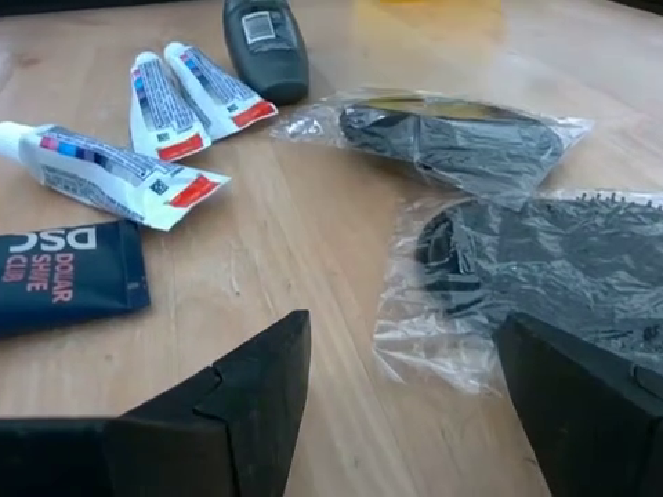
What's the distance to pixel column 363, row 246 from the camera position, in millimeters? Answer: I'd estimate 154 mm.
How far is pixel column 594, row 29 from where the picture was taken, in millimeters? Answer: Its depth is about 337 mm.
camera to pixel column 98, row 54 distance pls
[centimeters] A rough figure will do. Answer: Its depth is about 32 cm.
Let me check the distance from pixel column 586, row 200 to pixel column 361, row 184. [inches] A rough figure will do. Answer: Looks like 3 in.
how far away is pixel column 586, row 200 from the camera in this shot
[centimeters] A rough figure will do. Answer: Roughly 15 cm from the viewpoint.
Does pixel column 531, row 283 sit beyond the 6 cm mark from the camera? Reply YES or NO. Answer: YES
